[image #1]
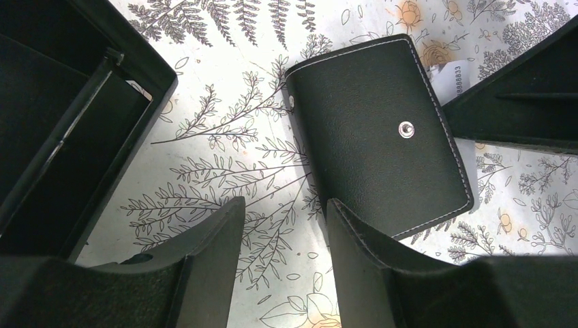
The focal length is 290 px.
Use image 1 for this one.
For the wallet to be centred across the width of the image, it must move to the left.
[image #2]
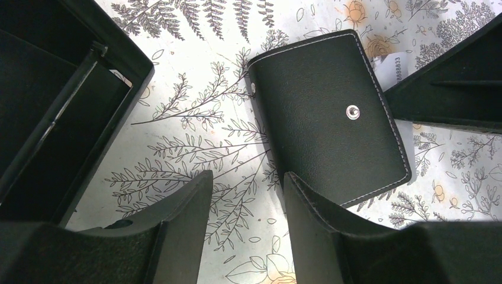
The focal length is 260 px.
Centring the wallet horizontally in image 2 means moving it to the left.
